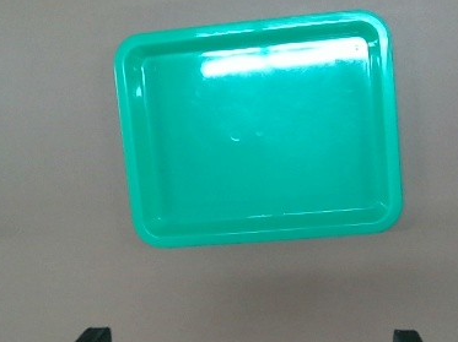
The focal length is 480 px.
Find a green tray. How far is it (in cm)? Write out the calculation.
Pixel: (259, 124)
Endpoints: (125, 143), (395, 118)
Apparent size = √((395 − 125)² + (143 − 118)²) = 271 px
Real size ≈ 32.6 cm
Distance from the camera = focal length × real size / apparent size = 480 × 32.6 / 271 = 57.7 cm
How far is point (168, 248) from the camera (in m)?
0.622
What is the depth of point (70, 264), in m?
0.634
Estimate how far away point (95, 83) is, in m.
0.608
